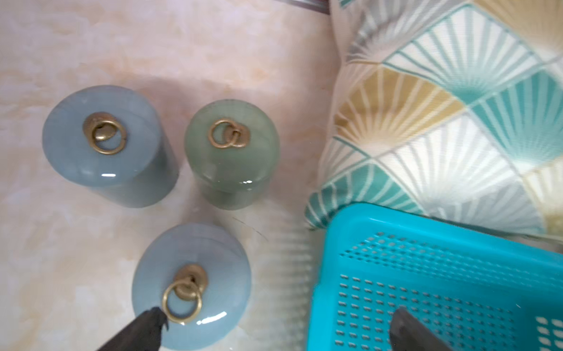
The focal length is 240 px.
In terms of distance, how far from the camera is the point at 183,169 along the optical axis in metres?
0.27

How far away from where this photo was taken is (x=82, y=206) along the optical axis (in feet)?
0.76

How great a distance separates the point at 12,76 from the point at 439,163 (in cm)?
42.7

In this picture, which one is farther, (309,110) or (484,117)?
(309,110)

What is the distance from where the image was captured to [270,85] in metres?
0.33

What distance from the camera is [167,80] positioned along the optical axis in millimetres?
296

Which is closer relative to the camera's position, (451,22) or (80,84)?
(451,22)

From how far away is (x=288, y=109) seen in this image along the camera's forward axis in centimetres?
32.4

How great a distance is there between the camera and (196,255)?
6.30 inches

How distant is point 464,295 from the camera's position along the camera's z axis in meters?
0.30

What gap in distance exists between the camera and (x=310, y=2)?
0.40 metres

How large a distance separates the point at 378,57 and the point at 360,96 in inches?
1.34

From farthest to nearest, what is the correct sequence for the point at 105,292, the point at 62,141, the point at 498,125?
the point at 105,292, the point at 498,125, the point at 62,141

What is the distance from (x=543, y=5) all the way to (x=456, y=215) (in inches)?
6.63

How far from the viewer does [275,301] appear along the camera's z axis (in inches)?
9.69

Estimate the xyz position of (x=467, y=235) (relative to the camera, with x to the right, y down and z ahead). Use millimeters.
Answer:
(154, 48, 204)

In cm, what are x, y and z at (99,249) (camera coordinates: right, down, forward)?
(-17.8, 6.8, 22.3)

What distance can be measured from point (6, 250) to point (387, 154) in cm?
33.9

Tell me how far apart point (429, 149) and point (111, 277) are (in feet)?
0.96

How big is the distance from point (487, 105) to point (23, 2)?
492 mm

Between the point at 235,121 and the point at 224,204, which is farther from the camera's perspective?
the point at 224,204

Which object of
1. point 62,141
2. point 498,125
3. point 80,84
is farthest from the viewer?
point 80,84

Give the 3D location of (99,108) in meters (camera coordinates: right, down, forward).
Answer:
(-0.138, -0.047, 0.177)
